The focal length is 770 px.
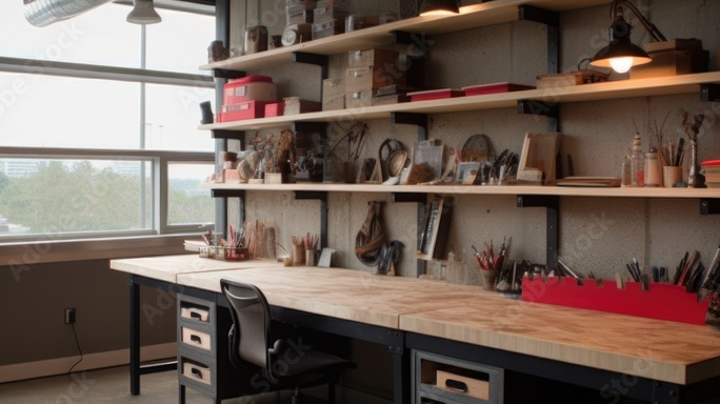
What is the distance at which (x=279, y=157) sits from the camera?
4762 millimetres

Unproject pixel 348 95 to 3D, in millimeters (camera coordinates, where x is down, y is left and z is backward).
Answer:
(-584, 62, -4229)

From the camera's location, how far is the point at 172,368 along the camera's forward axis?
5135mm

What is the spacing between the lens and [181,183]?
21.4 feet

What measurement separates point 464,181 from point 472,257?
44 centimetres

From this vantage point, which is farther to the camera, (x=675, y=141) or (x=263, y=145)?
(x=263, y=145)

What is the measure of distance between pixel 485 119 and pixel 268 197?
1.92 meters

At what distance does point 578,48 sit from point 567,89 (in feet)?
1.26

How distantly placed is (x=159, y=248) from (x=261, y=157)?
1.68 m

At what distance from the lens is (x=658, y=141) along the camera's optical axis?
126 inches

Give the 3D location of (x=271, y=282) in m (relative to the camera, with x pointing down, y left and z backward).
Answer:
(0.43, 0.47, -4.05)

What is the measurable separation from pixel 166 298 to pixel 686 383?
4.70 m

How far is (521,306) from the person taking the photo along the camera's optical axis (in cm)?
323

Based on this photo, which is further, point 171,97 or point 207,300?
point 171,97

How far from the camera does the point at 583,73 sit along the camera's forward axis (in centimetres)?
319

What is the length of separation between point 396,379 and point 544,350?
762 mm

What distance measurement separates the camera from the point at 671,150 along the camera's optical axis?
3.03 metres

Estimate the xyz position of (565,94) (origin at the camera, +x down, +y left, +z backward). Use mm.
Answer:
(-439, -834, -3217)

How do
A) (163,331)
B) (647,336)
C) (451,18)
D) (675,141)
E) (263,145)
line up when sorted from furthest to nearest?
1. (163,331)
2. (263,145)
3. (451,18)
4. (675,141)
5. (647,336)

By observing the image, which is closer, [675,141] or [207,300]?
[675,141]

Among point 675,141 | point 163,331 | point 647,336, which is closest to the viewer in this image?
point 647,336

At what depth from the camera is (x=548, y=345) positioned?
2552 millimetres

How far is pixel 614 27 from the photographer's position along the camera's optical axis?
2843mm
